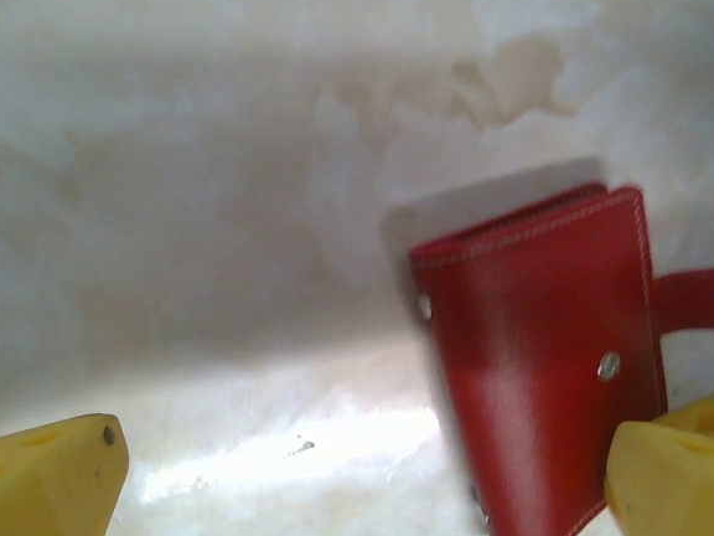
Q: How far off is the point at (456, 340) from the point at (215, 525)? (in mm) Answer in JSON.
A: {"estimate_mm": 86}
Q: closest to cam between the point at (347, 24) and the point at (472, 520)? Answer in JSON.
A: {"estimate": "point at (347, 24)"}
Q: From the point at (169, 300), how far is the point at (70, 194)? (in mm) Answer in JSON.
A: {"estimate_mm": 35}
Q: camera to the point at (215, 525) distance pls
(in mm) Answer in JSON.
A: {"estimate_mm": 138}
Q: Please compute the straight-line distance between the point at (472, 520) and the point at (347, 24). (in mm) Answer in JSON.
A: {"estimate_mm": 160}
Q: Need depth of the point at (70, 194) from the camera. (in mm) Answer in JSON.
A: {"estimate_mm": 120}
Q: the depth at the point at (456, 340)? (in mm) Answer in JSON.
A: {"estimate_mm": 136}
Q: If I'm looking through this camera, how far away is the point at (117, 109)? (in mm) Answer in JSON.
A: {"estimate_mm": 121}
